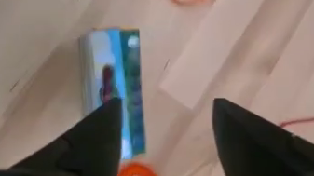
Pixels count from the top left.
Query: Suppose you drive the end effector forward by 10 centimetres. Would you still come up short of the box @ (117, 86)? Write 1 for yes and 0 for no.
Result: 0
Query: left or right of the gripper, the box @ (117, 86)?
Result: left
